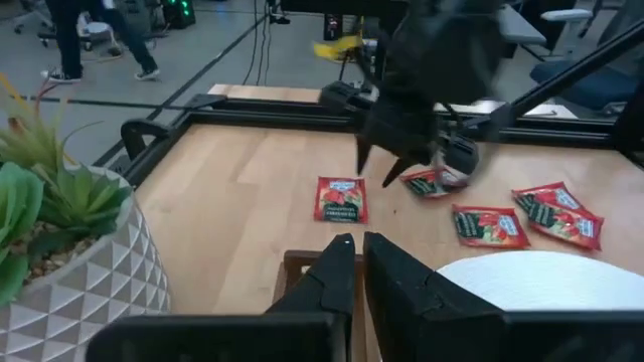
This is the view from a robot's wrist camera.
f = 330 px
What is the depth gap between the gripper fingertips and the red tea sachet at pixel <340, 195>, along the approach direction only?
a) 29.6 cm
b) 18.7 cm

a

Forward gap along the approach axis between gripper tips and the plant at pixel <21, 185>?
a) 6.3 cm
b) 3.8 cm

a

How far sideways must you move the gripper to be aligned with the plant at pixel <21, 185>?
a) 17.0 cm left
b) 17.0 cm right

a

